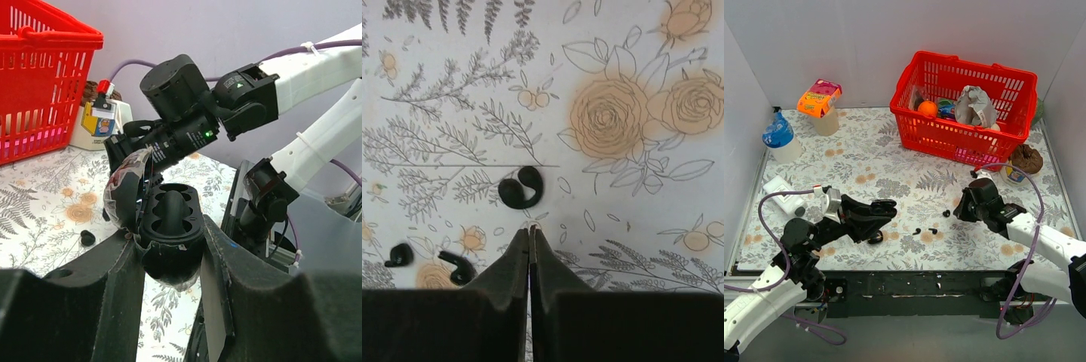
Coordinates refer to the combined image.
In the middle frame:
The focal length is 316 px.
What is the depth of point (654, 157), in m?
0.159
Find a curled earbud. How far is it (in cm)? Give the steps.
Pixel: (520, 189)
Opposite edges: (503, 201), (542, 178)
Size in the image = sqrt((542 - 503)^2 + (201 - 178)^2) = 45 px
Physical size ≈ 2.7 cm
Depth = focal length * physical size / size in the image = 316 * 2.7 / 45 = 19.0 cm
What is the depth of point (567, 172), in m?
0.179
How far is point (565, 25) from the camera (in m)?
0.164
